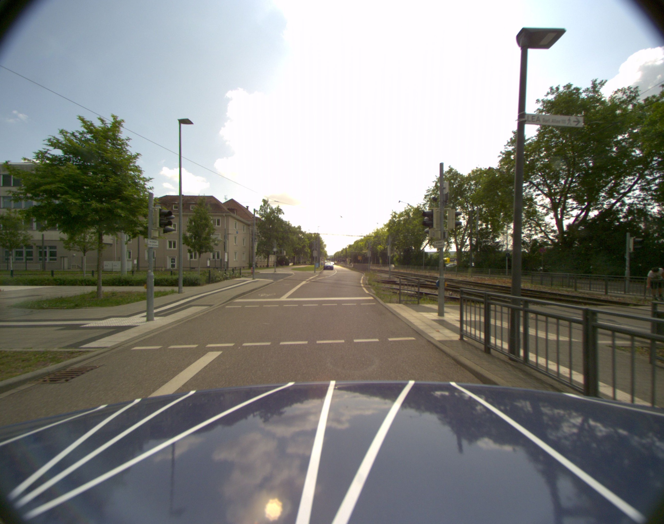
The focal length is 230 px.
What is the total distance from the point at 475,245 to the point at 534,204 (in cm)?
906

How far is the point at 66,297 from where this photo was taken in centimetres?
1076

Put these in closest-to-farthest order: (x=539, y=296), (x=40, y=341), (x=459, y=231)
(x=40, y=341) < (x=539, y=296) < (x=459, y=231)

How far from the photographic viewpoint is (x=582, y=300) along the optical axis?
8494 millimetres

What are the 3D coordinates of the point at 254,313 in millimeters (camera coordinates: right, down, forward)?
(-2632, 1648, 7818)

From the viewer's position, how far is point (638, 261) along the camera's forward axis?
1915 cm

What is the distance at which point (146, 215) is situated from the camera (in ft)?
32.8

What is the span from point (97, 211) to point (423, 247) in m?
64.2

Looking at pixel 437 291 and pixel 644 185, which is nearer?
pixel 437 291

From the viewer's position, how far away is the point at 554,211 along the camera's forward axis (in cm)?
2833

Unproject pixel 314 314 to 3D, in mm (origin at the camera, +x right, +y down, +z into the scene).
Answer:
(-614, 1612, 7618)

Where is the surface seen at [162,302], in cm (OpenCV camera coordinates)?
(-707, 155, 963)

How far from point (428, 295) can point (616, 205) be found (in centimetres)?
2677

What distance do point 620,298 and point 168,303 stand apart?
18.9m

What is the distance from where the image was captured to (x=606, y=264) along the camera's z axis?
21.1 m

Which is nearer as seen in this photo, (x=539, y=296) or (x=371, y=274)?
(x=539, y=296)

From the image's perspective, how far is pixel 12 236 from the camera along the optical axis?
1796cm

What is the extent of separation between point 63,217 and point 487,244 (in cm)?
4419

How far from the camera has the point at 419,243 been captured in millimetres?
63921

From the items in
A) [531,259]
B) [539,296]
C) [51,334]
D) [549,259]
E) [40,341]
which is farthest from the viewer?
[531,259]

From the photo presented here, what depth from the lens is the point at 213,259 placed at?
136 ft

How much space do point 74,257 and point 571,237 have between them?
7285 centimetres
